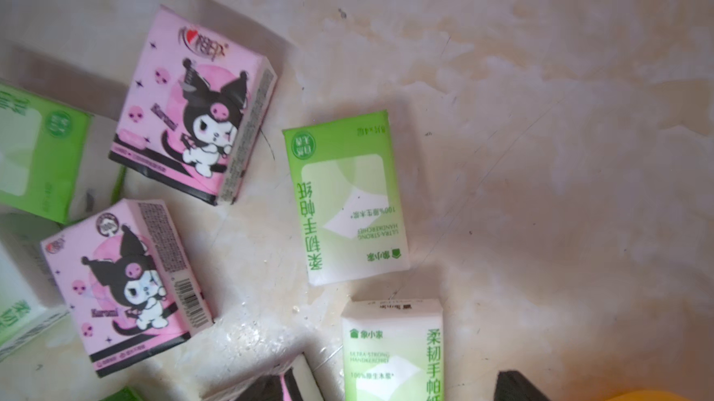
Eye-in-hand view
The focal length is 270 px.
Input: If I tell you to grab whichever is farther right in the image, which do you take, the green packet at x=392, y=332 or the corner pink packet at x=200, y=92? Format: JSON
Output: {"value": "the green packet"}
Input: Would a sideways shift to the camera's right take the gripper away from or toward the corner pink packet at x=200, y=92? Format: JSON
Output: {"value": "away from"}
